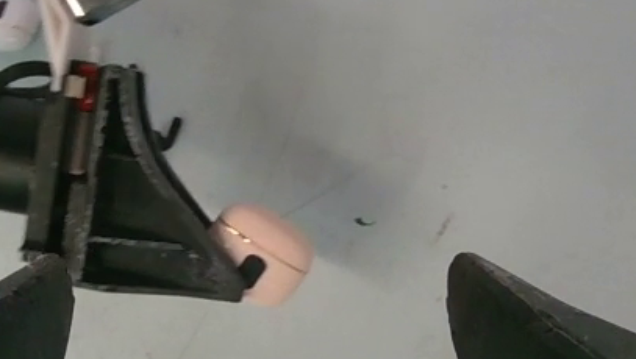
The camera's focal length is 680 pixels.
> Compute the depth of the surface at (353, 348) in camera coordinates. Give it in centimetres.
About 38.7cm.
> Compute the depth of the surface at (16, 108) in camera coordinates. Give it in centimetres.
About 29.2cm.
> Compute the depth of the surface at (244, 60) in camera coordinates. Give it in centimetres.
About 46.5cm.
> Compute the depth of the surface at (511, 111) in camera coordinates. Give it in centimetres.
About 40.2cm.
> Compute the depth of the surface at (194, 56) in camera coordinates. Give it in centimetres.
About 47.8cm.
